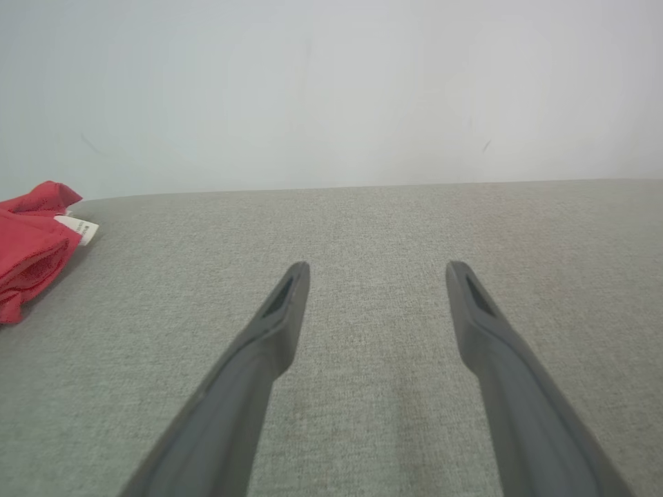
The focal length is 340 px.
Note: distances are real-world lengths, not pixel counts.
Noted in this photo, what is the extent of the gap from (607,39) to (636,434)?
0.560 m

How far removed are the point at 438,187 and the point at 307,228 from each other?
17.2 centimetres

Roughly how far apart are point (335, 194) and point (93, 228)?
0.698 feet

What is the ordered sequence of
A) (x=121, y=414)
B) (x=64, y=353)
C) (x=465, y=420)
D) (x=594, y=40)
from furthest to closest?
(x=594, y=40)
(x=64, y=353)
(x=121, y=414)
(x=465, y=420)

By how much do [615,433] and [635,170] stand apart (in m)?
0.617

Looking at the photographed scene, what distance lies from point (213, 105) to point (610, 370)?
0.526 meters

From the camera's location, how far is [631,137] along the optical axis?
49.4cm

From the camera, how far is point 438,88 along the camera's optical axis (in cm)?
46.9

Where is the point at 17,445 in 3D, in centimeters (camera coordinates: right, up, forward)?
(-14.0, -8.8, 15.2)

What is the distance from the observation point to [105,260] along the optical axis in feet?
0.875

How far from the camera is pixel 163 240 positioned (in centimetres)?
28.6

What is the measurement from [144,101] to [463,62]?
17.45 inches

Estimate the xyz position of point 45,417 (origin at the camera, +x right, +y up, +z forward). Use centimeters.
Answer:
(-13.4, -7.9, 16.2)

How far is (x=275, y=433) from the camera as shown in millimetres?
144

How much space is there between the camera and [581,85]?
459 millimetres

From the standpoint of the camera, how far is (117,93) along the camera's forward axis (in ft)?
1.577

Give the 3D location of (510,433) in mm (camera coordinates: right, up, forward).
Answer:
(35, -37, 60)

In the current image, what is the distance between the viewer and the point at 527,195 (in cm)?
33.1

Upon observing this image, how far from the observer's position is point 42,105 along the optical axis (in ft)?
1.596

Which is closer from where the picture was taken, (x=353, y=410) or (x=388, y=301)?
(x=353, y=410)

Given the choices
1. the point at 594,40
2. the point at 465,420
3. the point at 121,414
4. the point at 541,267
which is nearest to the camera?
the point at 465,420

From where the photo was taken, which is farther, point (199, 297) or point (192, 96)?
point (192, 96)

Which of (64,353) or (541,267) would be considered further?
(541,267)
